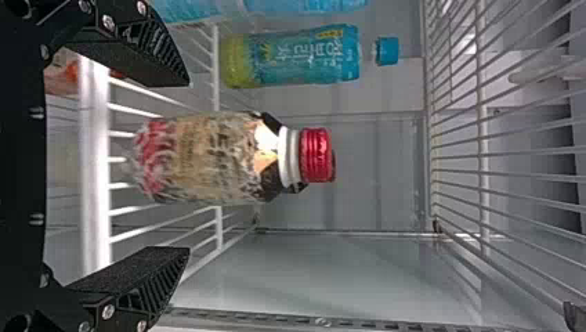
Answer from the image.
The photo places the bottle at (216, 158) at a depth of 19 cm.
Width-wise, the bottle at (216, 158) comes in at 6 cm.
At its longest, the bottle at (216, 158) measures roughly 13 cm.
